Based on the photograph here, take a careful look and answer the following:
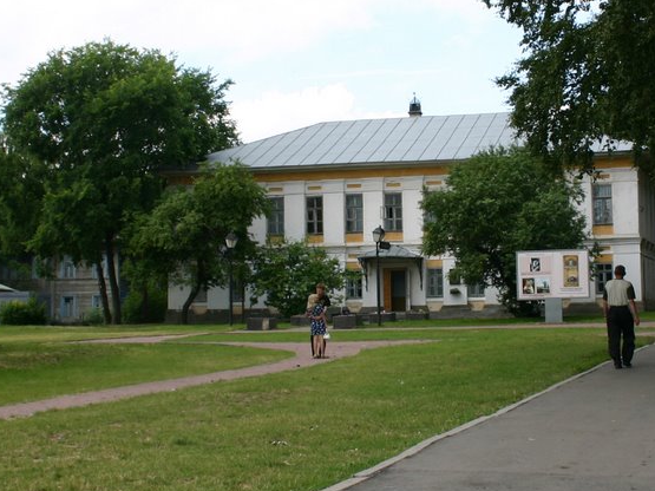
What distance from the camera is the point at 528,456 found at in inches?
390

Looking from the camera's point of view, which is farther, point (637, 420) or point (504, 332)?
point (504, 332)

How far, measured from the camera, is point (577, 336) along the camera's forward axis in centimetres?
3074

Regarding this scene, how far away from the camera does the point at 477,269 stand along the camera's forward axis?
49.8 metres

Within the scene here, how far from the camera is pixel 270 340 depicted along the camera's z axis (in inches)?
1353

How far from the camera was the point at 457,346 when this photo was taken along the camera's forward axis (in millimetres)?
26734

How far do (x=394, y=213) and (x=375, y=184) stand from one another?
1.95 meters

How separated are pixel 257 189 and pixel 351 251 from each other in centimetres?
851

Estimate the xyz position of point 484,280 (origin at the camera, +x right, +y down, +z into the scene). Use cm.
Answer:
(742, 165, 5096)

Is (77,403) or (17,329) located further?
(17,329)

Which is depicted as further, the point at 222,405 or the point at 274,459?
the point at 222,405

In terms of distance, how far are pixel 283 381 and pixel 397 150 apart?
153 ft

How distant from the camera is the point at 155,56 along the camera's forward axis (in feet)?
206

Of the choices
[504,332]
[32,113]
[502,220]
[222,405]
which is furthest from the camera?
[32,113]

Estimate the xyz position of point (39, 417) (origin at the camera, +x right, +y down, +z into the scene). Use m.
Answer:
(-3.55, 2.12, 13.36)

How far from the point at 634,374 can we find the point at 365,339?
1636 cm

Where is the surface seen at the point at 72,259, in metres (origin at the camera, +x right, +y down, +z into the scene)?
(-14.83, 0.82, 63.68)

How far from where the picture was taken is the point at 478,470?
30.2ft

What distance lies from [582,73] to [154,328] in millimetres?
35624

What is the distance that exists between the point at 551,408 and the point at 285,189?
51.3 metres

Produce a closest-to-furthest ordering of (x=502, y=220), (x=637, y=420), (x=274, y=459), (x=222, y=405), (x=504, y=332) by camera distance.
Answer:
(x=274, y=459), (x=637, y=420), (x=222, y=405), (x=504, y=332), (x=502, y=220)

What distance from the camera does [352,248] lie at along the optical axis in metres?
62.9

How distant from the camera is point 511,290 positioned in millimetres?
51250
